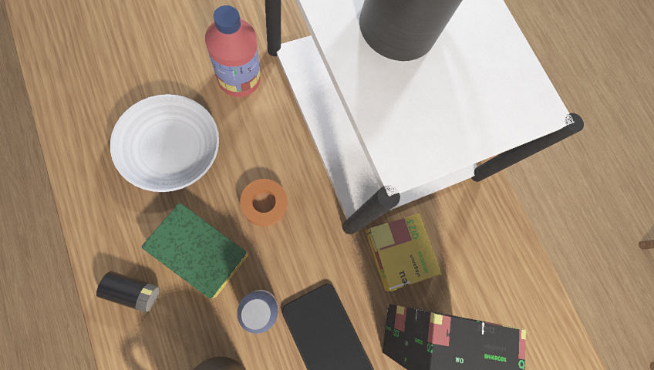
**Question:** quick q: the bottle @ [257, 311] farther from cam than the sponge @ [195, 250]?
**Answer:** No.

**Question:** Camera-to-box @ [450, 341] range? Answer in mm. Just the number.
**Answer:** 348

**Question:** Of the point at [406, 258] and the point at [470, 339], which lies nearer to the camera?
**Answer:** point at [470, 339]

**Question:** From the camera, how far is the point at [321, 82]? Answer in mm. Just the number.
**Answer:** 566

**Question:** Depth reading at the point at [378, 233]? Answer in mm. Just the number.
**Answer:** 501

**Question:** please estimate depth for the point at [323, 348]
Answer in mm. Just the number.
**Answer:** 474

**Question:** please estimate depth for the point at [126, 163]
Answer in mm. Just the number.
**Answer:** 496

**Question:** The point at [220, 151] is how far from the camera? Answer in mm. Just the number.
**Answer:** 531

